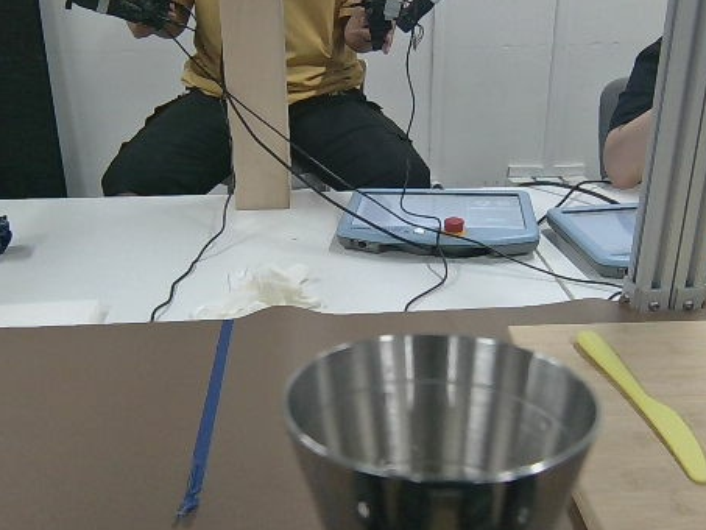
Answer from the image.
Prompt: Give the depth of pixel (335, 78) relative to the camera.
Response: 1609 mm

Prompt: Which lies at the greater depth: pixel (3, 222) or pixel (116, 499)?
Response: Pixel (3, 222)

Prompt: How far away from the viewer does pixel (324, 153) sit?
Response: 1499 mm

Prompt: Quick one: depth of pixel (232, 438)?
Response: 497 mm

